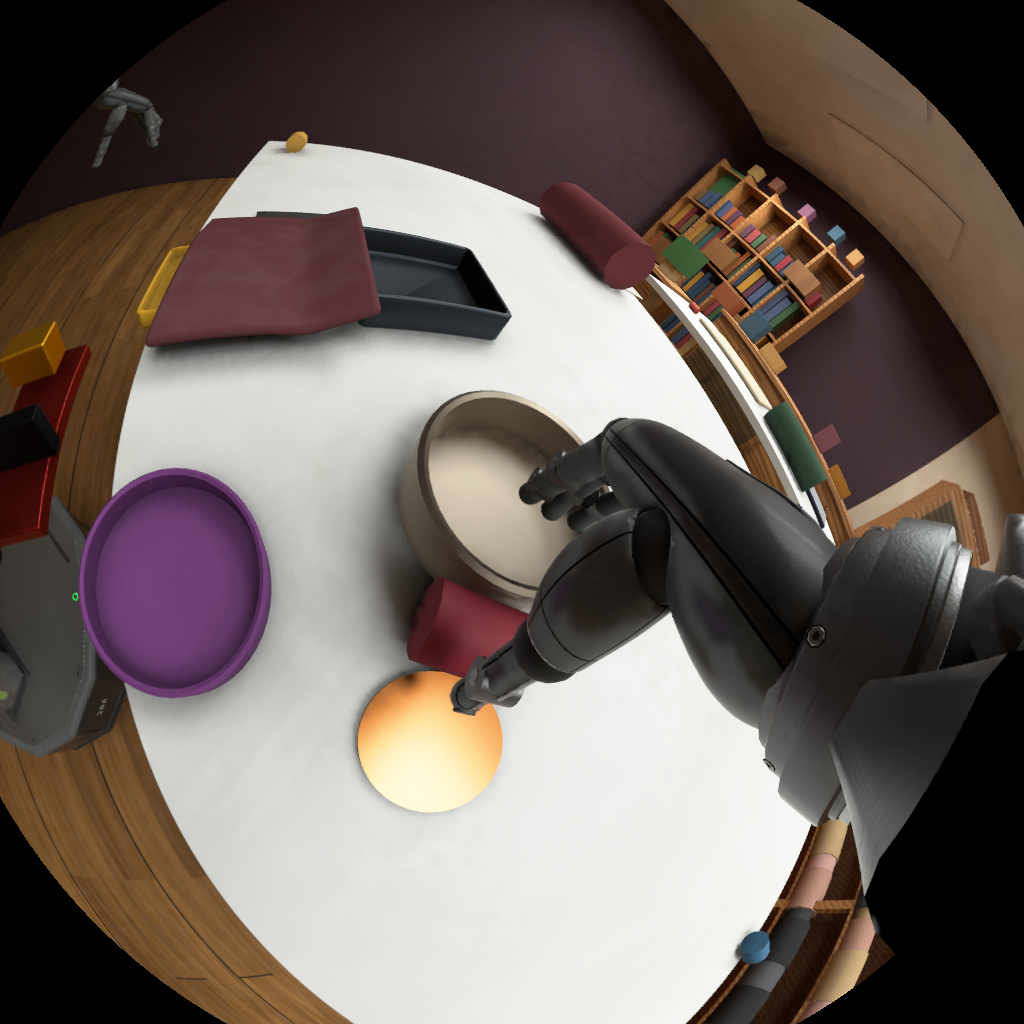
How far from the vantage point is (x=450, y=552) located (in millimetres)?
212

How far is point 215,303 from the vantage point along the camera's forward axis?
0.19 metres

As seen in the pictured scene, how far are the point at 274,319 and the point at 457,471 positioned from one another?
0.21 m

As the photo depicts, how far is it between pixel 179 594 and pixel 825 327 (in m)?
4.63

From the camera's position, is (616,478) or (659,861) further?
(659,861)

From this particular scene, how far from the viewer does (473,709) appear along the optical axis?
0.15 m

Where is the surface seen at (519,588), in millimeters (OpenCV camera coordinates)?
(5, 48, 219)

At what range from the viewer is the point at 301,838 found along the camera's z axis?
119 mm

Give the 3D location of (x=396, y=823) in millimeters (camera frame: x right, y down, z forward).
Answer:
(-74, 198, 154)

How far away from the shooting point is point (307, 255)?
26.5 cm

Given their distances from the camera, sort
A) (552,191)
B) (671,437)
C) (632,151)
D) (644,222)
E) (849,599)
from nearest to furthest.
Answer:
(849,599)
(671,437)
(552,191)
(632,151)
(644,222)

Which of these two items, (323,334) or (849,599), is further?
(323,334)

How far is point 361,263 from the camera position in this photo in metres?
0.27

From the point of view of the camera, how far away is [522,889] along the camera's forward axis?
160 mm

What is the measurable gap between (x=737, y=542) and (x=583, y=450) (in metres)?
0.10

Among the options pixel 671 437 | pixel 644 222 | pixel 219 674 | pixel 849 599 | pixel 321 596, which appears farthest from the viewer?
pixel 644 222

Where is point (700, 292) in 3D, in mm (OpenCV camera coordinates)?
(2081, -2424, 2987)

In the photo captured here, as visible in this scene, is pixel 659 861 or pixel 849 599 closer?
pixel 849 599

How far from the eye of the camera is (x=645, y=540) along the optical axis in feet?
0.27

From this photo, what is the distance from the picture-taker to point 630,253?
0.73m

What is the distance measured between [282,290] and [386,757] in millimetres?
387

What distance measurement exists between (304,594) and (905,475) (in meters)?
4.46

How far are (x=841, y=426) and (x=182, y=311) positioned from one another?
4.43 metres
